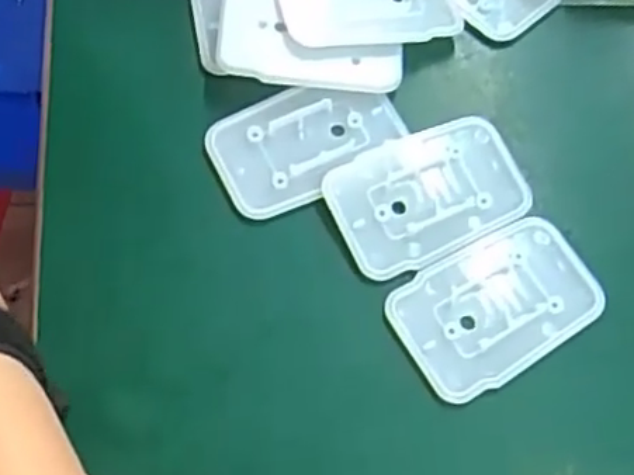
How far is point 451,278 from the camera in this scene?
0.290 m

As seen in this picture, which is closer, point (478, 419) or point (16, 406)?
point (16, 406)

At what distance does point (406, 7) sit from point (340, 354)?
0.441ft

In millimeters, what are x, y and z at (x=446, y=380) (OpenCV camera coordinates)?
(42, 46, 277)

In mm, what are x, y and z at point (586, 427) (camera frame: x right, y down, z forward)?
(87, 61, 276)

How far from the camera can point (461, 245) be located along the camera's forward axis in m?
0.294

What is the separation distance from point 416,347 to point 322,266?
4.3cm

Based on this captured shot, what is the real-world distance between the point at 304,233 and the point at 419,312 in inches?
1.91

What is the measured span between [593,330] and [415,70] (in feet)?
0.377

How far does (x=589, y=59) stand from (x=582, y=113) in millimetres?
25

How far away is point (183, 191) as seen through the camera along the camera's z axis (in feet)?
1.003

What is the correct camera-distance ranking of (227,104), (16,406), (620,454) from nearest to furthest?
(16,406) < (620,454) < (227,104)

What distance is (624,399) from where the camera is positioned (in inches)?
10.99

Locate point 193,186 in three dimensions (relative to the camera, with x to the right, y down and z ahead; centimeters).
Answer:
(-4.4, -1.8, 30.5)

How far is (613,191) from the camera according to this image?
0.304m

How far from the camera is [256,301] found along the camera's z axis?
0.288 meters

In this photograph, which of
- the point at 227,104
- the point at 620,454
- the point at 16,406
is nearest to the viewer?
the point at 16,406

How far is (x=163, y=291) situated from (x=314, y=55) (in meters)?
0.102

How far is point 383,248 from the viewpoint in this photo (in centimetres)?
29.3

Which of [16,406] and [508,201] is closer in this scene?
[16,406]

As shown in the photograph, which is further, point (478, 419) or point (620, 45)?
point (620, 45)

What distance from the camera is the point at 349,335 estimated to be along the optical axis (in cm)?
28.3

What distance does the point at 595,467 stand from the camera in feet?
0.891
